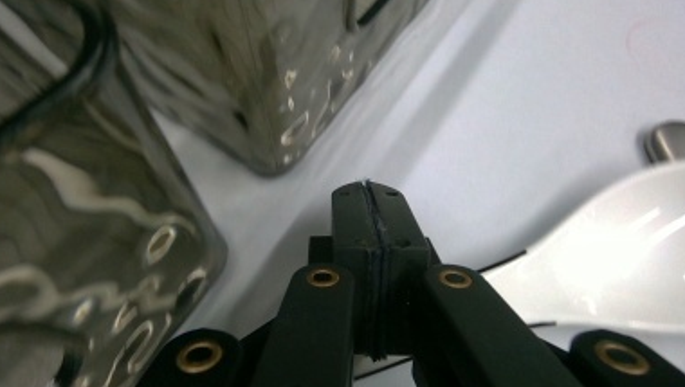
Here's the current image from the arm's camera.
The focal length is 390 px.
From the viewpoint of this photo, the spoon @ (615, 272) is 11.0 cm away.
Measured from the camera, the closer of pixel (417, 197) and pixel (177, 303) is pixel (177, 303).
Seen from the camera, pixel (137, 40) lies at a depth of 9.0 cm.
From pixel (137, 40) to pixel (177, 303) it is 6.4 cm.
